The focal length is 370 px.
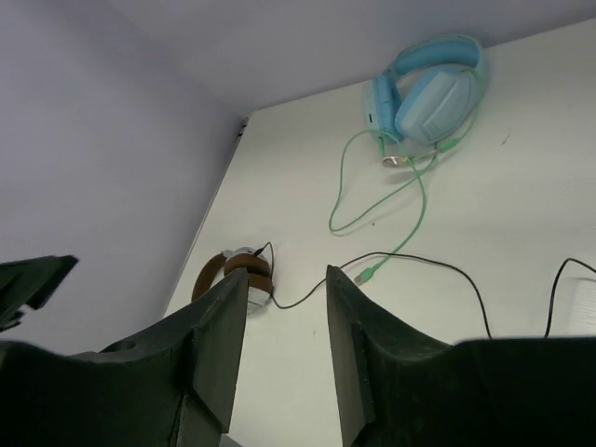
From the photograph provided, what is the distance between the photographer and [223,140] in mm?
1009

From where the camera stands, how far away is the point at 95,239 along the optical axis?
78.3cm

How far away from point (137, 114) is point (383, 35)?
1.844ft

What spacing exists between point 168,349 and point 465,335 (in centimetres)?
42.2

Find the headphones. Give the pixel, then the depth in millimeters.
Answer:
[248, 263], 624 millimeters

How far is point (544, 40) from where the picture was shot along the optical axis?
1.710ft

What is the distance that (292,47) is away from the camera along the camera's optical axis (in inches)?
28.96

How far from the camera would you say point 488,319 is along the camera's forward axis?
1.344 feet

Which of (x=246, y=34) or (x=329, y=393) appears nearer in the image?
(x=329, y=393)

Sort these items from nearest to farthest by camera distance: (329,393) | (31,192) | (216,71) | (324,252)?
(329,393)
(324,252)
(31,192)
(216,71)

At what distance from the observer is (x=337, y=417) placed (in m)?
0.470

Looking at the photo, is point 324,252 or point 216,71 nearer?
point 324,252

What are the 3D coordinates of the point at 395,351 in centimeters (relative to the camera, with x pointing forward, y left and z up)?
(6.6, -1.7, -2.2)

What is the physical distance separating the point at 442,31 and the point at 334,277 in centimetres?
61.5

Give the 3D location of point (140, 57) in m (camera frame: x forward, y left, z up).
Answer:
(0.841, 0.369, 0.390)

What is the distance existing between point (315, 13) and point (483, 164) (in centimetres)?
39.4

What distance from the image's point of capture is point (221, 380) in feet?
0.314

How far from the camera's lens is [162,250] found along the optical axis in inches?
35.03
